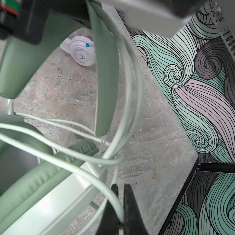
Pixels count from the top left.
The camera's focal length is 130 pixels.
How far across, left or right, is the white headphones at column 82, row 54 from the jaws? In cm, please. Reply in plain English. -> For the fingers to line up with the white headphones at column 82, row 54, the hand should shift 12.0 cm to the left.
I'm the arm. In my wrist camera, how far is the white headphones at column 82, row 54 above or below where I'm pointing? In cm, please. Reply in plain English. -> The up/down offset of the white headphones at column 82, row 54 from the tool axis, in the gripper's frame, is 6.1 cm up.
How far must the end effector move forward until its tips are level with the white headphones at column 82, row 54? In cm, please. Reply in plain English. -> Moving straight along its axis, the tool tip reaches the level of the white headphones at column 82, row 54 after 41.0 cm.
